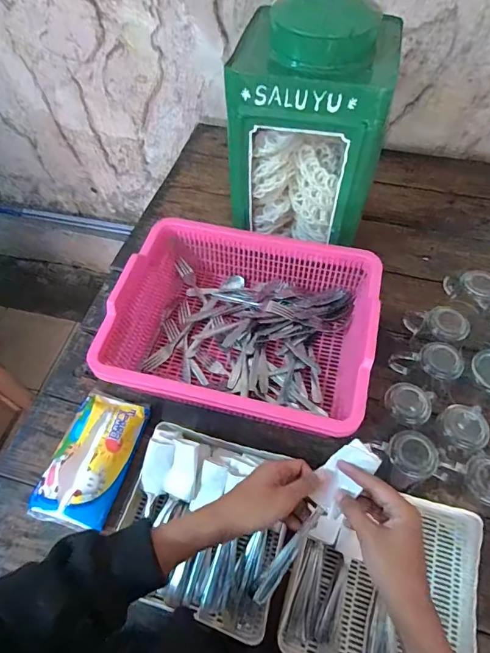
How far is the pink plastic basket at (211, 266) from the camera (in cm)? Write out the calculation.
Edges: (107, 297), (374, 361)
Physical span ≈ 44.0 cm
Span in the image = sqrt((374 - 107)^2 + (361 - 297)^2) = 275 px
Focal length ≈ 420 px
Depth = focal length * physical span / span in the image = 420 * 44.0 / 275 = 67.2 cm
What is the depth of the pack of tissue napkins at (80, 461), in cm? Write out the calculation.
Edges: (117, 399), (61, 525)
Physical span ≈ 19.8 cm
Span in the image = sqrt((117 - 61)^2 + (525 - 399)^2) = 138 px
Depth = focal length * physical span / span in the image = 420 * 19.8 / 138 = 60.3 cm
